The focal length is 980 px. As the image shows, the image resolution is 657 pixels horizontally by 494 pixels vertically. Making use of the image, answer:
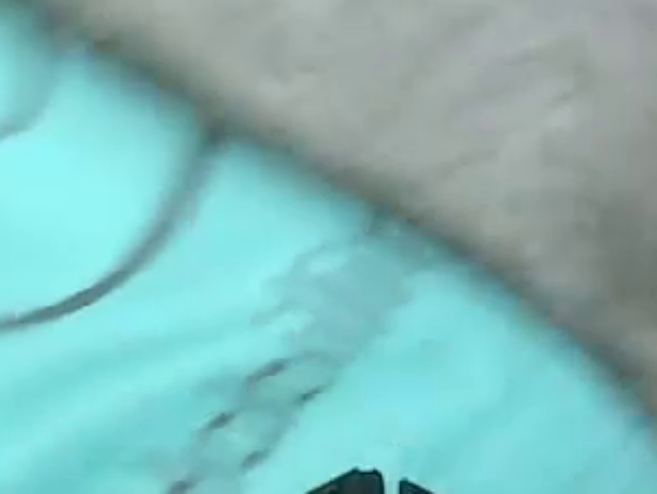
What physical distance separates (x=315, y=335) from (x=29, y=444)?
52mm

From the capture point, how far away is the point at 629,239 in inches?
6.26

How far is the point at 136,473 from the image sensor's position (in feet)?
0.56

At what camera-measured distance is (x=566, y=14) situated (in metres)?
0.15

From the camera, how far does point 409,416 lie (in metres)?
0.16

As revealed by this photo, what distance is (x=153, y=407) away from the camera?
6.58 inches

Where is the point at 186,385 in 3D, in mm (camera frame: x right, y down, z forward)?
(-23, 23, 166)

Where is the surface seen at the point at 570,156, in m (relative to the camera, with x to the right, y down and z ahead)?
(0.039, -0.015, 0.156)

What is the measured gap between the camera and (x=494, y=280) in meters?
0.16

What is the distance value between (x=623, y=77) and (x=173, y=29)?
6.9 cm

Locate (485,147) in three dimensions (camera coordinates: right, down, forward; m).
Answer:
(0.025, -0.016, 0.157)

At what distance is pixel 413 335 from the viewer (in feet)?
0.53

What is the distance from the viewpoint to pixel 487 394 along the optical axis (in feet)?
0.54

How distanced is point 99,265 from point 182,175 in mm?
21

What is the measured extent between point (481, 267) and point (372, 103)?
0.105 feet

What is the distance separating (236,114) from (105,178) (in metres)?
0.02

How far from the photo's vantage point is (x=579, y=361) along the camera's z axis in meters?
0.17
